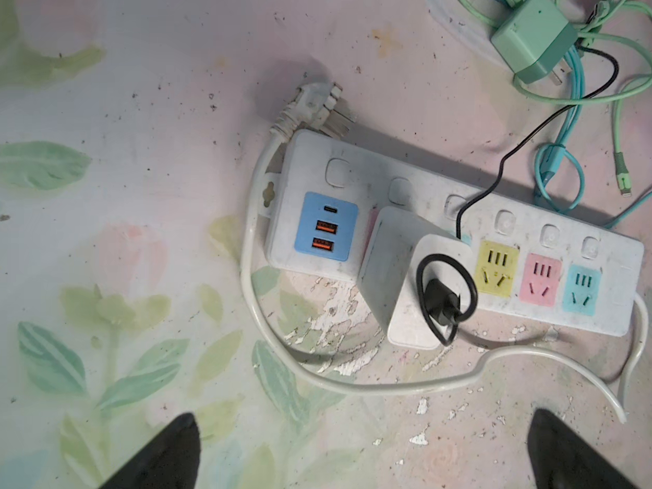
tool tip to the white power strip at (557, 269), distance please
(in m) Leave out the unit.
0.231
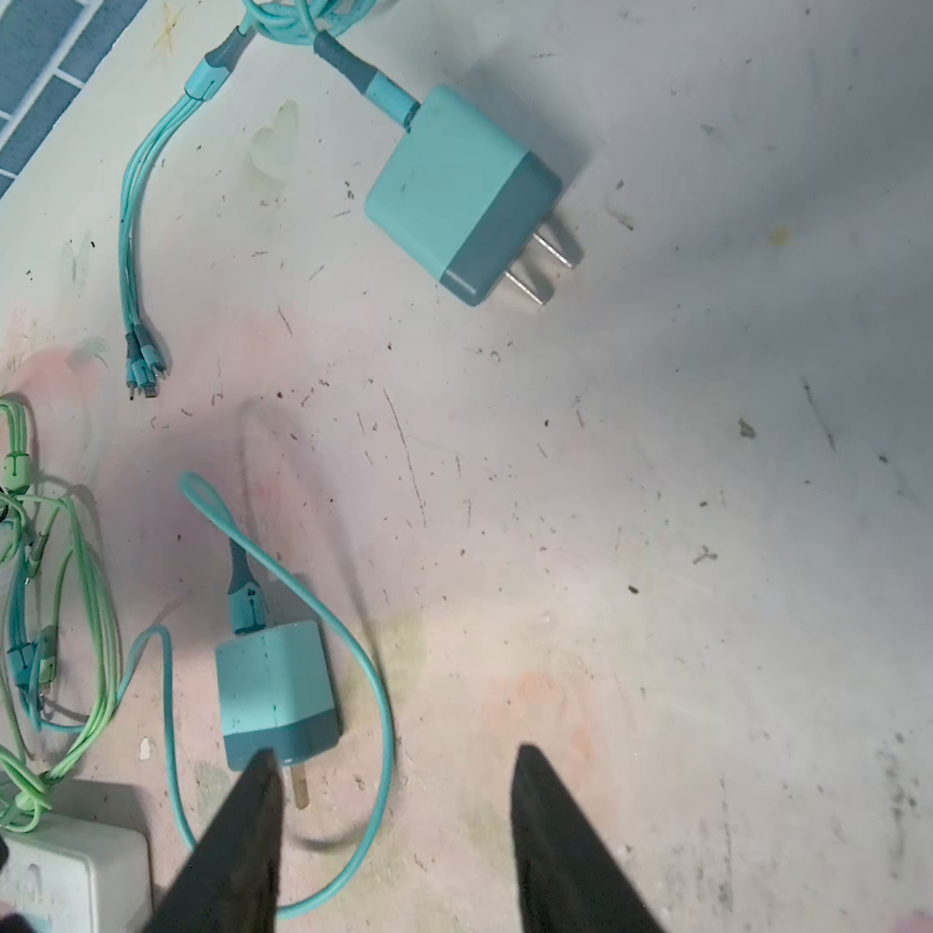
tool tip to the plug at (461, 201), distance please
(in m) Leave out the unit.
0.137
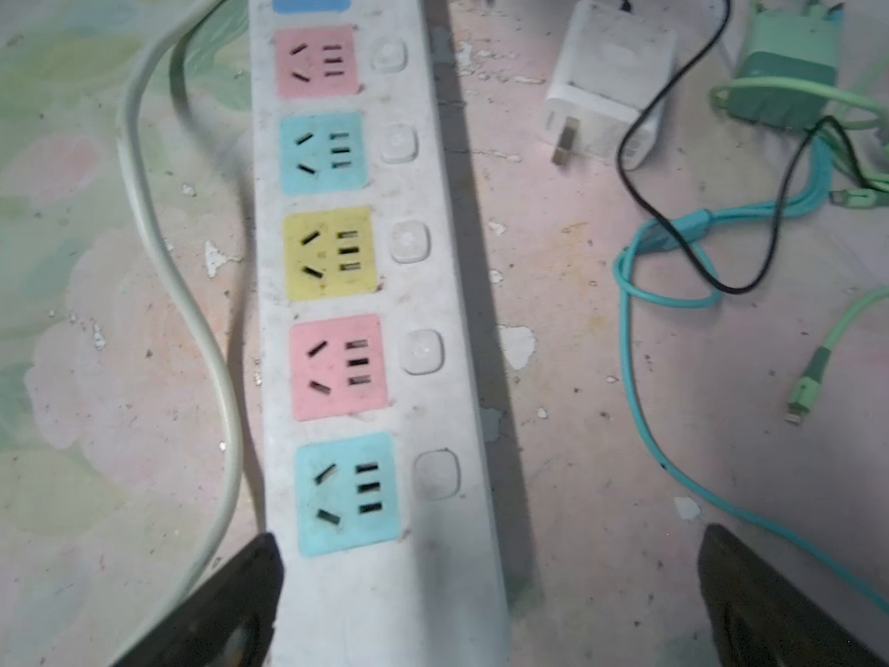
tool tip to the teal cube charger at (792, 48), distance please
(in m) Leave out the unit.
0.253
